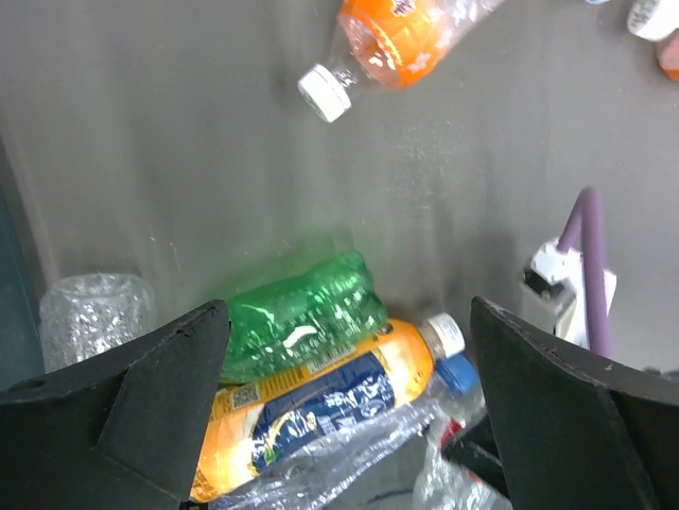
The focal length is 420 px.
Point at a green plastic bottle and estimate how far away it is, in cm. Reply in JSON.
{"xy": [286, 321], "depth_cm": 26.3}
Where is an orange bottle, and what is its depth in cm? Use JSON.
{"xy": [389, 43], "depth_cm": 22.2}
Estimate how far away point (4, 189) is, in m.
0.254
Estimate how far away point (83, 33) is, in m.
0.243
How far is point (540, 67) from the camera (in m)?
0.304
